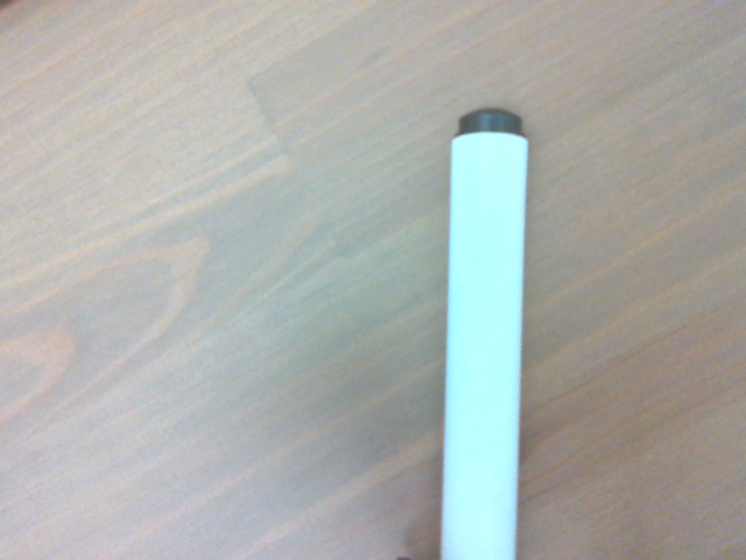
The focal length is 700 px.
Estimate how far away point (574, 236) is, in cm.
14.9
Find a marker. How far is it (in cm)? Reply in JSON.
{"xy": [484, 351], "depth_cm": 13.7}
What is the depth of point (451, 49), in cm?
15.4
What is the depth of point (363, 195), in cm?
15.4
